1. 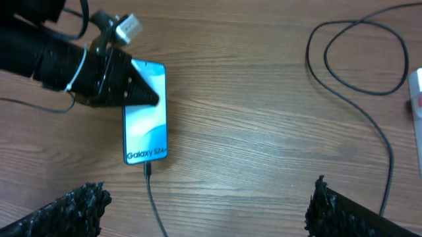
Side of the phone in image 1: left.
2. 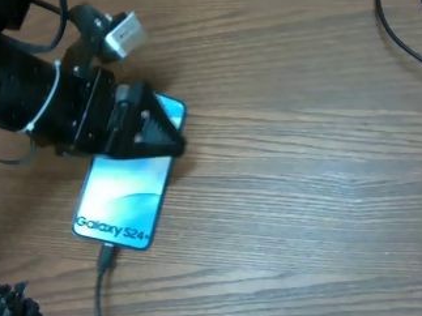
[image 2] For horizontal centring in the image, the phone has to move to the right.
